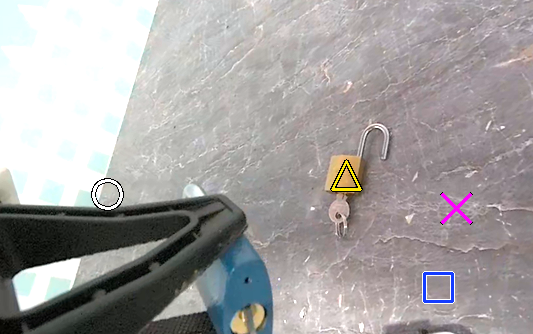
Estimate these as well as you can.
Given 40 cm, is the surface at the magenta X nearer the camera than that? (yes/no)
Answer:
yes
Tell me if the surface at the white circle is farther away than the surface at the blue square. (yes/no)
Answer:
yes
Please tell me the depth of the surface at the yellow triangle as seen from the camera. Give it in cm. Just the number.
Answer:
29.7
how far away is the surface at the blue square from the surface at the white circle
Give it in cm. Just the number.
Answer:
45.7
